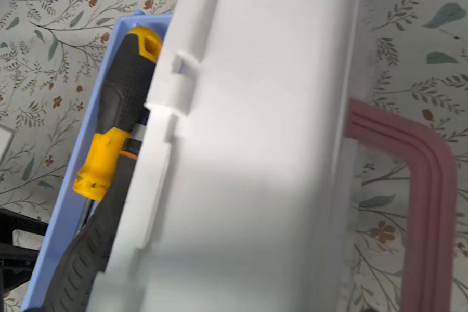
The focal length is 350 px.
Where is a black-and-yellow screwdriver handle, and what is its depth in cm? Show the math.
Pixel: (92, 185)
Edges: (93, 199), (142, 27)
Span in pixels = √((142 - 93)² + (199 - 27)²) = 179 px
Actual span ≈ 9.4 cm
Distance from the camera = focal length · actual span / span in pixels = 350 · 9.4 / 179 = 18.4 cm
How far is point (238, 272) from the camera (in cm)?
9.8
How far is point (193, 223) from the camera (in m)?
0.107
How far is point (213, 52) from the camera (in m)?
0.119
